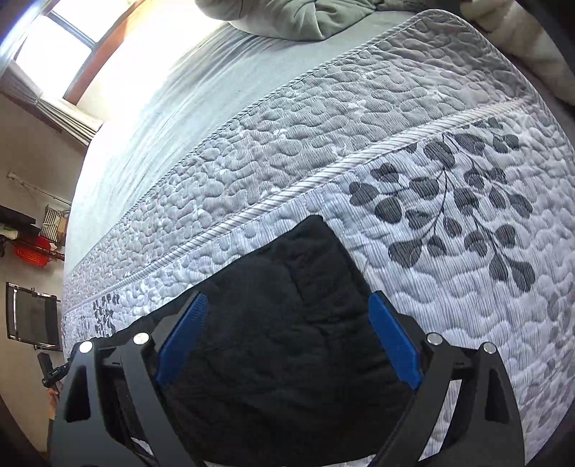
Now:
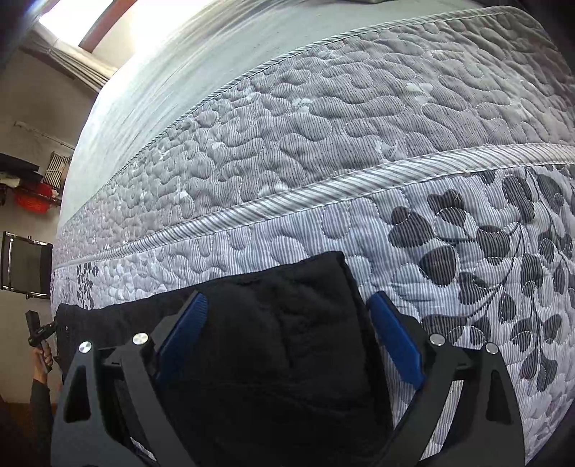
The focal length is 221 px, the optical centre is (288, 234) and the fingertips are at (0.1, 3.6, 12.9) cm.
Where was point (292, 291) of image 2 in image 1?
[293, 243]
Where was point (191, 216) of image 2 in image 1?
[210, 225]
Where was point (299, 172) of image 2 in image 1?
[285, 177]
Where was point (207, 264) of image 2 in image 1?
[228, 254]
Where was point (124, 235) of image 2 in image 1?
[146, 259]
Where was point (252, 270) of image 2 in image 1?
[263, 245]
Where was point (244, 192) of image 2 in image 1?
[250, 198]
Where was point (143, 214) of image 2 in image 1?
[164, 236]
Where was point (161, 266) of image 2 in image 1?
[187, 270]
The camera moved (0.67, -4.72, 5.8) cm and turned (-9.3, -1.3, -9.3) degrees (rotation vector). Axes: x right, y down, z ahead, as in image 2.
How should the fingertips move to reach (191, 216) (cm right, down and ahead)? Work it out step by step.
Match in image 1: (210, 225)
Lens distortion: small
Without the rotation = (210, 225) rotated by (9.3, 1.3, 9.3) degrees = (219, 176)
Parallax in y = 176 − 216 = -40 px
Pixels from centre = 176 − 234 = -58 px
Depth = (focal length × move down − pixels from centre × move ahead) / parallax = (221 × (-4.72) − (-58) × 5.8) / (-40) = (-1043.12 − (-336.4)) / (-40) = -706.72 / (-40) = 17.7 cm
Right of the camera ≈ -8.4 cm
Down from the camera ≈ -1.6 cm
Offset = (right, down, depth) − fingertips = (-8.4, -1.6, 17.7) − (0.1, 3.6, 12.9) = (-8.5, -5.2, 4.8) cm
Would closing now pinch that exact spot? no
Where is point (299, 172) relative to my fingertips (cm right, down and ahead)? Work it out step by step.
Match in image 1: (285, 177)
Lens distortion: small
Without the rotation = (285, 177) rotated by (9.3, 1.3, 9.3) degrees = (303, 138)
Parallax in y = 138 − 172 = -34 px
Pixels from centre = 138 − 234 = -96 px
Depth = (focal length × move down − pixels from centre × move ahead) / parallax = (221 × (-4.72) − (-96) × 5.8) / (-34) = (-1043.12 − (-556.8)) / (-34) = -486.32 / (-34) = 14.3 cm
Right of the camera = (x − centre x) × depth / focal length = (299 − 288) × 14.3 / 221 = 0.7 cm
Down from the camera = (y − centre y) × depth / focal length = (172 − 234) × 14.3 / 221 = -4.0 cm
Offset = (right, down, depth) − fingertips = (0.7, -4.0, 14.3) − (0.1, 3.6, 12.9) = (0.6, -7.6, 1.4) cm
Would closing now pinch that exact spot? no
